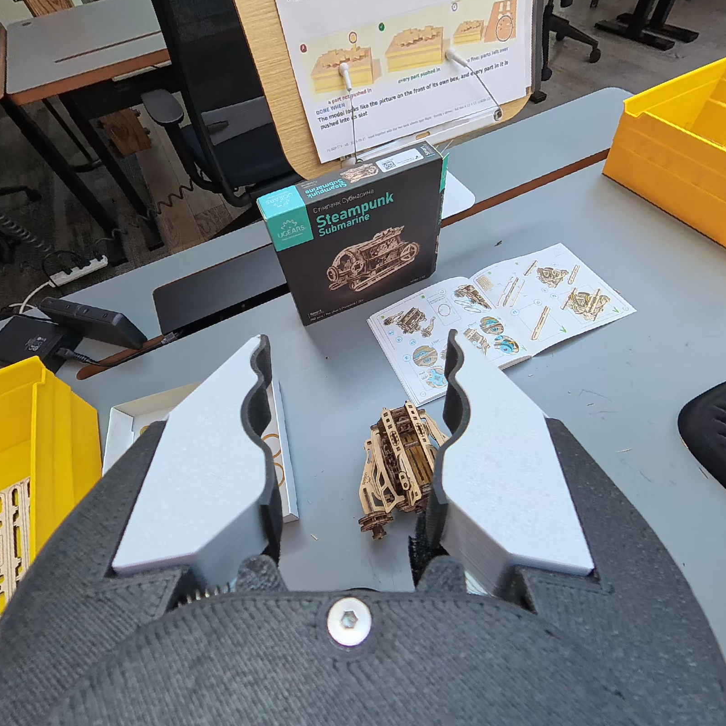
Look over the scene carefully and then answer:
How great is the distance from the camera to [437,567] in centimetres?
6.0

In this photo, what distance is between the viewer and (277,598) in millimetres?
52

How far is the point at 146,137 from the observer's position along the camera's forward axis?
2.259 m

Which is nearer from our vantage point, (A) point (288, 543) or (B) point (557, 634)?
(B) point (557, 634)

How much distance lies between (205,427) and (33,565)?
0.122 ft

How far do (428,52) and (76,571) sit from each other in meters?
0.531

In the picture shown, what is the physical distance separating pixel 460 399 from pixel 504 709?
65 millimetres

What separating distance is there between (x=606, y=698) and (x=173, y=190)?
245.8cm

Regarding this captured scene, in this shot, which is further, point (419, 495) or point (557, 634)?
point (419, 495)

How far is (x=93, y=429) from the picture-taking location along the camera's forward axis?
42.3 cm

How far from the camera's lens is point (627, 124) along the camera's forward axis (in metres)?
0.527

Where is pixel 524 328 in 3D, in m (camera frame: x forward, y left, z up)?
(0.450, -0.198, 0.040)

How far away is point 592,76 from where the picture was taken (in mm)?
2286

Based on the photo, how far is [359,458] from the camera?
390mm

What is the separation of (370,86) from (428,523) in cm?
47.1

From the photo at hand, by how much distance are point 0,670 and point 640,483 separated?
44.5cm

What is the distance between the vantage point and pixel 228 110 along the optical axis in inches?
43.72

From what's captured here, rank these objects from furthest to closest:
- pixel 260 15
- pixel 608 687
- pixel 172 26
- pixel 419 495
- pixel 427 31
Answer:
1. pixel 172 26
2. pixel 427 31
3. pixel 260 15
4. pixel 419 495
5. pixel 608 687

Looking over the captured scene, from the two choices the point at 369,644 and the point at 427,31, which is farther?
the point at 427,31

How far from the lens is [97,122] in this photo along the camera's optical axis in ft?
7.112

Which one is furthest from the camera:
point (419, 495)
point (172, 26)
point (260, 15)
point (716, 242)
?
point (172, 26)

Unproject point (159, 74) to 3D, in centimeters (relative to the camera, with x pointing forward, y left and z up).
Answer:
(129.0, 71.2, 100.6)

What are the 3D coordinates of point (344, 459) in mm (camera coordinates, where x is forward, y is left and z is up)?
(391, 20, -105)
